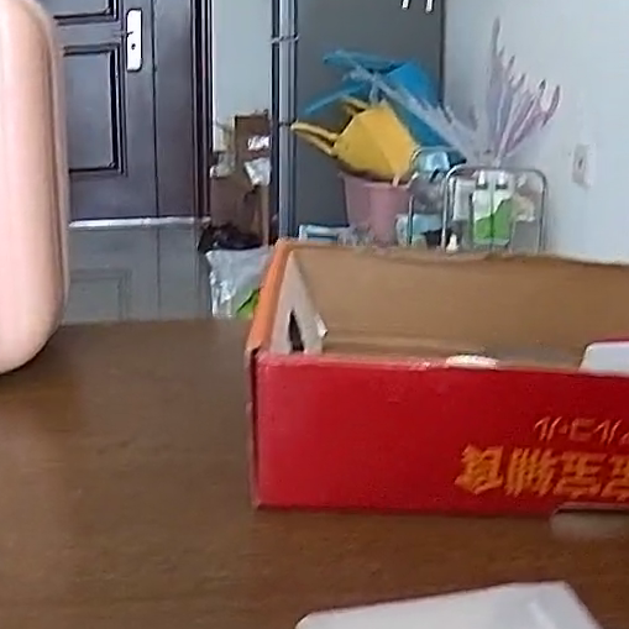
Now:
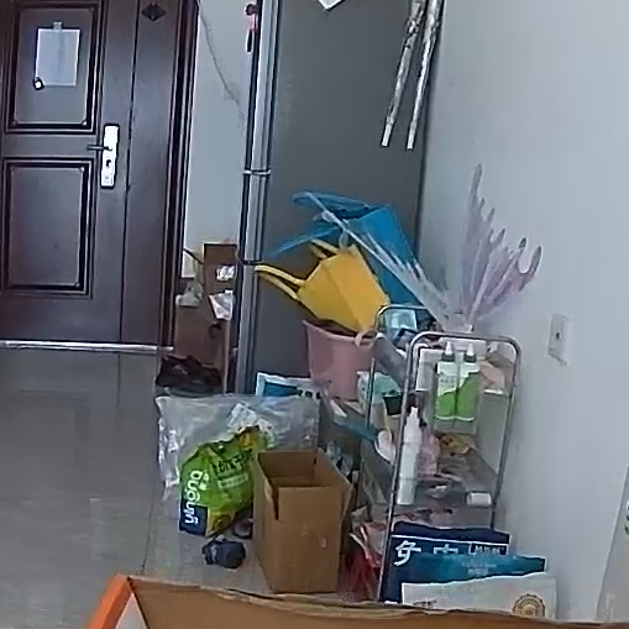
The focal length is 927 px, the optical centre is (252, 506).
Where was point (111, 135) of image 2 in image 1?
[135, 20]
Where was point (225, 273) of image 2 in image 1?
[257, 142]
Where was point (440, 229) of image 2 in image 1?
[464, 78]
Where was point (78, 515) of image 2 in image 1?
hidden
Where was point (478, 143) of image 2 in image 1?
out of view
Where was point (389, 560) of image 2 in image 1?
hidden
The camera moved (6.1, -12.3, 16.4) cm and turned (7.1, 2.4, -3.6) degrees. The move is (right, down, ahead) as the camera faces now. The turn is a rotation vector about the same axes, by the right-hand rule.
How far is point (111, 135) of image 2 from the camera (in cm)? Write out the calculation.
In image 1: (135, 20)
Lens distortion: too large to triangulate
Depth by eye ≈ 424.6 cm
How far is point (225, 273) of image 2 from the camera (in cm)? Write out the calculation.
In image 1: (257, 142)
Lens distortion: too large to triangulate
Depth by eye ≈ 385.1 cm
